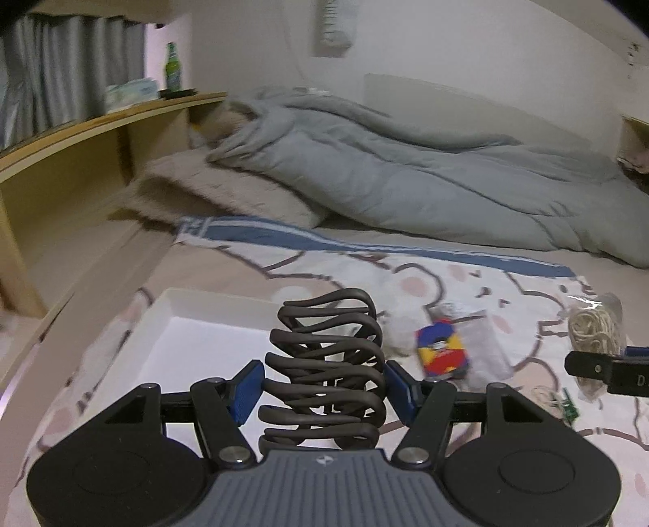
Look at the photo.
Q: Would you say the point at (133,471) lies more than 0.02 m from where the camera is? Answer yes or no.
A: yes
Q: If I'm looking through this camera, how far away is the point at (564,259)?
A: 0.687 m
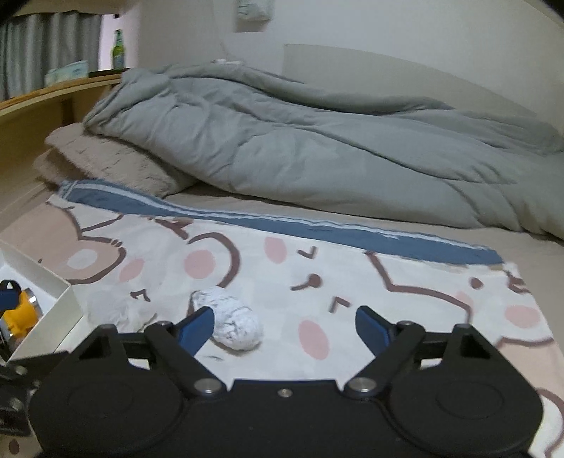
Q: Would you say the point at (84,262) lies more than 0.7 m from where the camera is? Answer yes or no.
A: no
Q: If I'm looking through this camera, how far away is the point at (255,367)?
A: 0.223 m
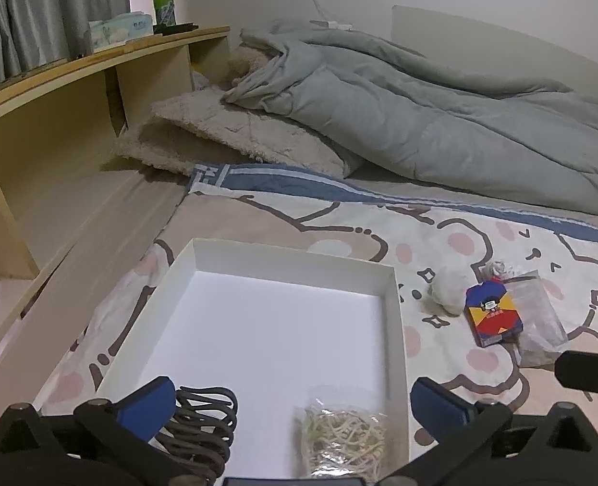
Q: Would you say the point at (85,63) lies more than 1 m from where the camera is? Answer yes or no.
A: no
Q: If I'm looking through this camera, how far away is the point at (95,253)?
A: 0.528 m
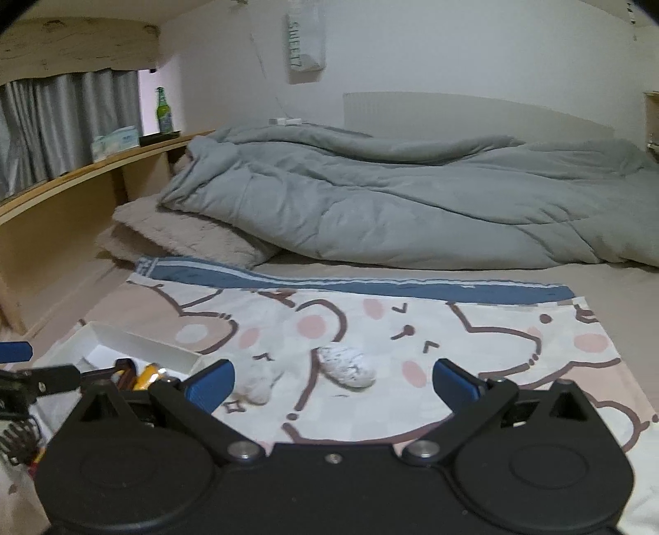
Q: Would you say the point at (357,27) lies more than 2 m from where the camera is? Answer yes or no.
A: no
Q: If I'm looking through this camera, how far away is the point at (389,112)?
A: 0.988 m
